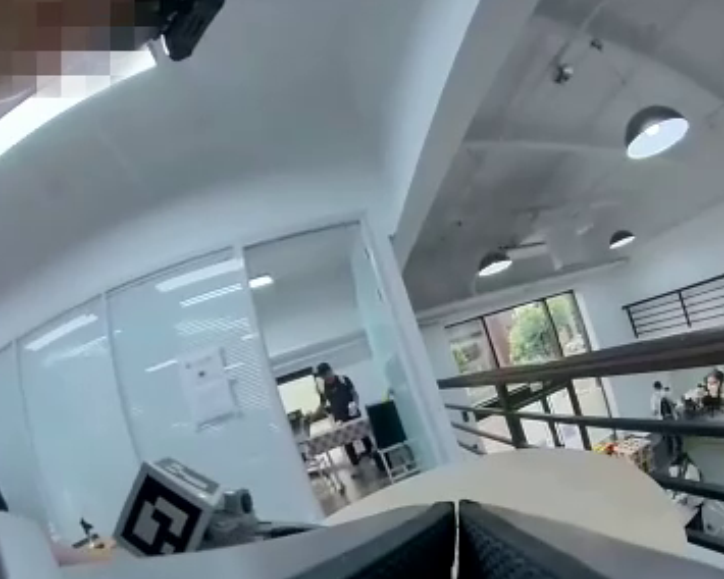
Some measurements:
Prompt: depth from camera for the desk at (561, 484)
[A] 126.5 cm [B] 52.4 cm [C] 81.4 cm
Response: [B] 52.4 cm

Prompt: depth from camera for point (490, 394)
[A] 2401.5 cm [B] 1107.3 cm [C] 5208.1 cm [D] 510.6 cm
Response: [D] 510.6 cm

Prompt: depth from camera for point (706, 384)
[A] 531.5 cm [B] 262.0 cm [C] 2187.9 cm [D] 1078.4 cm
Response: [A] 531.5 cm

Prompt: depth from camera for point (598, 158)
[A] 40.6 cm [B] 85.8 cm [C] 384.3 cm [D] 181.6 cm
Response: [C] 384.3 cm

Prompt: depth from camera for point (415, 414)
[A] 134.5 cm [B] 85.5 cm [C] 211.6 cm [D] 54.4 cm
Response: [C] 211.6 cm

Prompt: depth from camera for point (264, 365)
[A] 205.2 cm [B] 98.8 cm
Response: [A] 205.2 cm

